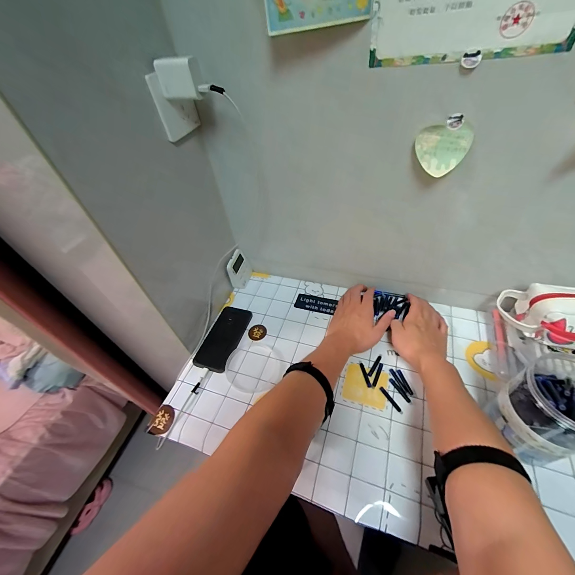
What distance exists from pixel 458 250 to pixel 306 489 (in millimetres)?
490

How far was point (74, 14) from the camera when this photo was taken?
0.31m

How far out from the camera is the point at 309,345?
56.1 centimetres

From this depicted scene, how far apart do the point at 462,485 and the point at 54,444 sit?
101.7 centimetres

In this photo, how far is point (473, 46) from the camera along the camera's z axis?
0.31m

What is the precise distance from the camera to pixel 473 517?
0.26m

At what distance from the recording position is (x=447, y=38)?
1.027 ft

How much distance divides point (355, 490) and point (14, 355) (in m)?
0.97

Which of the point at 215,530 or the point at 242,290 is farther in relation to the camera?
the point at 242,290

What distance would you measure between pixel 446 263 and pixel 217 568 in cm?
57.2

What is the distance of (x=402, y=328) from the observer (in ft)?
1.64

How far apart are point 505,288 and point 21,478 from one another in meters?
1.25

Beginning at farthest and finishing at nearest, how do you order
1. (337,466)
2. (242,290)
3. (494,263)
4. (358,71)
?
(242,290) > (494,263) > (337,466) > (358,71)

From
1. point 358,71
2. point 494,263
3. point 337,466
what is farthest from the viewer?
point 494,263

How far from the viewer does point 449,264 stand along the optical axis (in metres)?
0.55

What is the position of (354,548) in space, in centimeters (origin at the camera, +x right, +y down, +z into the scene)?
(21.5, 83.6, 87.3)

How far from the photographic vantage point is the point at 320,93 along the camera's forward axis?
41.1 cm

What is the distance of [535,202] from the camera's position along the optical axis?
1.337ft

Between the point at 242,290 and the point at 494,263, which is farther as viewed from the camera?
the point at 242,290

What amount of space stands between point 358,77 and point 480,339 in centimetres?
50.7

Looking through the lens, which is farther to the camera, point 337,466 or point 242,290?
point 242,290

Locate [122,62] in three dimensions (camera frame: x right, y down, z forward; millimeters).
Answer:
(-225, -306, 370)

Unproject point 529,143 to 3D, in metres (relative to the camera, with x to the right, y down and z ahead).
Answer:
(0.321, -0.191, 0.361)
